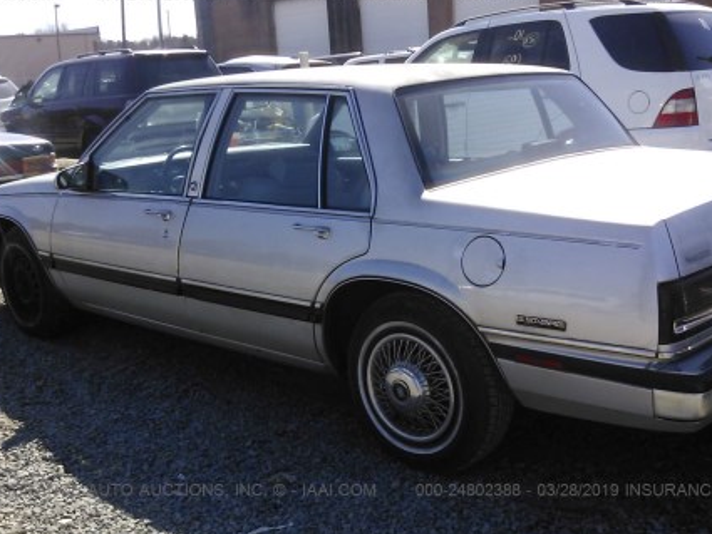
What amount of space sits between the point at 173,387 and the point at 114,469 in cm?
90

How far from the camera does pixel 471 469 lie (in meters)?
3.63

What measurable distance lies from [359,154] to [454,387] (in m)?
1.05

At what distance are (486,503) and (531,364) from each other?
2.02 feet

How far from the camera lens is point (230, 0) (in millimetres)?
35785

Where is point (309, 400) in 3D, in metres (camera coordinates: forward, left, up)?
(4.52, 0.23, -0.67)

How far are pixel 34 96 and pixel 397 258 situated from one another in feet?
39.1

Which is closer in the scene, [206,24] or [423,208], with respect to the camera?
[423,208]

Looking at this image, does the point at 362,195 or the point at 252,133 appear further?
the point at 252,133

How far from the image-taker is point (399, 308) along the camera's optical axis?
3515mm

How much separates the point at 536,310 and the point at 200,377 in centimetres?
237

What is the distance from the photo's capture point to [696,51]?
717 centimetres

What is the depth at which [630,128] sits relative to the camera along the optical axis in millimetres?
7019

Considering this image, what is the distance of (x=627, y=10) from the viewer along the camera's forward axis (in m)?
7.36

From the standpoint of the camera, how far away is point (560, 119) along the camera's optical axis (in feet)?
14.1

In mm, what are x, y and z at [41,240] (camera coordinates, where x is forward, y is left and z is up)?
(5438, 1846, 156)

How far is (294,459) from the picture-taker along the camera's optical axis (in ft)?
12.8

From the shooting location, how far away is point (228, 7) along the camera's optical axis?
36.0m

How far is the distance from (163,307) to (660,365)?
8.65 feet

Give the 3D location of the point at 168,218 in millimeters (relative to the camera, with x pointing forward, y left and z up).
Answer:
(4506, 917, 237)

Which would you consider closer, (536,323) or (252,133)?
(536,323)

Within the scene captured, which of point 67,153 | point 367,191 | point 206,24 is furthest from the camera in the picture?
point 206,24

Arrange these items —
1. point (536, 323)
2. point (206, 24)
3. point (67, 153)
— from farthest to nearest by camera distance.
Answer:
point (206, 24) → point (67, 153) → point (536, 323)
